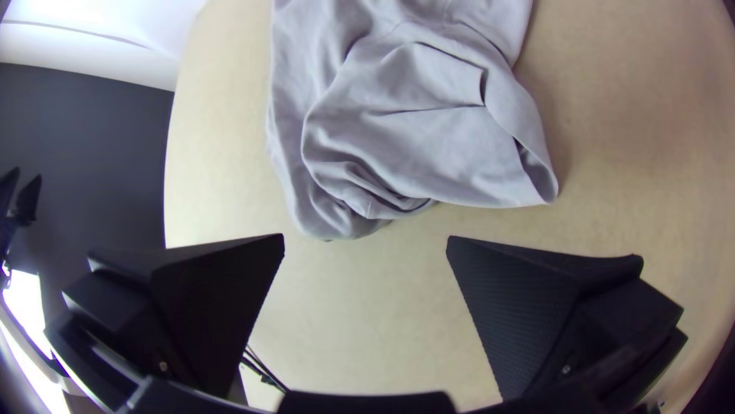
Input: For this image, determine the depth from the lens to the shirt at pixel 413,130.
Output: 0.189m.
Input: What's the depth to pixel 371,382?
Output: 0.219m.
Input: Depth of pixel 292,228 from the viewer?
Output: 0.277m.
